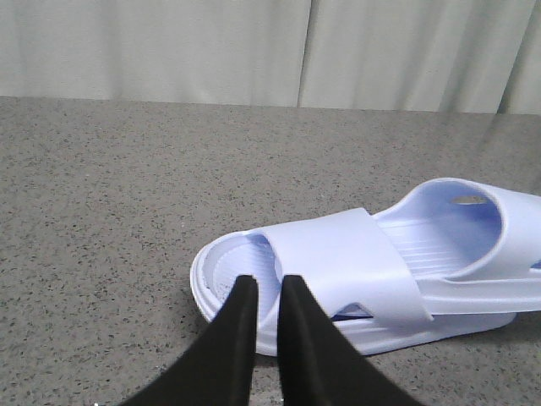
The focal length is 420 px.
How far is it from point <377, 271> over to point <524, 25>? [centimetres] Somewhere around 63.2 centimetres.
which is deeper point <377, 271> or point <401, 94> Point <401, 94> is farther.
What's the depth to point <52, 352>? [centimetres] 23.1 centimetres.
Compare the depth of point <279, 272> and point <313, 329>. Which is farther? Point <279, 272> is more distant.
